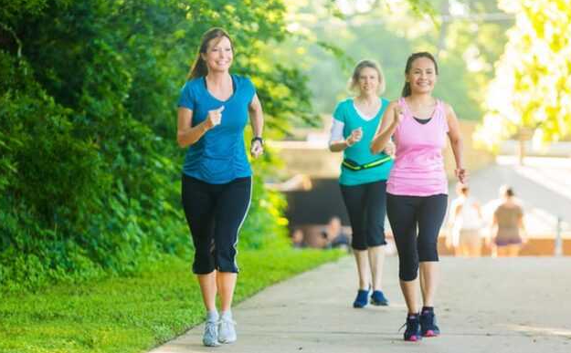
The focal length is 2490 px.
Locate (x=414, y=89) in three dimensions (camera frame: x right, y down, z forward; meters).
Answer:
(0.82, -0.55, 15.90)

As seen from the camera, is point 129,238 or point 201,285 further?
point 129,238

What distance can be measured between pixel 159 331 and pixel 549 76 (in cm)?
2703

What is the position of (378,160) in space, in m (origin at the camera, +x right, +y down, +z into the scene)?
(0.73, -0.13, 19.57)

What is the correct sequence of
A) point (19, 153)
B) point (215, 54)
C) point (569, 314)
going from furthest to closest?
point (19, 153)
point (569, 314)
point (215, 54)

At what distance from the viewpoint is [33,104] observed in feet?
75.7

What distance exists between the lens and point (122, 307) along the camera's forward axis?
18.4m

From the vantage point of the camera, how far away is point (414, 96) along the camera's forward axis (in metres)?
16.0

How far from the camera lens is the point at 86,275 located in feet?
73.4

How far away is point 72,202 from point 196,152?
7.71 meters

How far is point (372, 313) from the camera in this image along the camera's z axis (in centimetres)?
1886

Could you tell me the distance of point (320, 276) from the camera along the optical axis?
83.2 feet

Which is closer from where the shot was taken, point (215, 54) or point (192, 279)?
point (215, 54)

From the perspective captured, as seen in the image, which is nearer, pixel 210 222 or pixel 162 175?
pixel 210 222

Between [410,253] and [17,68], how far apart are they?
856cm

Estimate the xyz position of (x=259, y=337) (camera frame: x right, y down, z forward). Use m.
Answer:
(-0.17, 1.04, 16.04)

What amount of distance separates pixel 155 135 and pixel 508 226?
1333 cm

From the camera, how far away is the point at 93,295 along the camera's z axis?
66.1ft

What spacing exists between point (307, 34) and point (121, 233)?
8.04 metres

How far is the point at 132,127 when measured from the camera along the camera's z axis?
82.7 ft

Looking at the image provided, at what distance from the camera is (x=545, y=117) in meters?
46.0

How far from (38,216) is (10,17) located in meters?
1.99

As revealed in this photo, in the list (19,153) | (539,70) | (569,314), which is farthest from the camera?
(539,70)
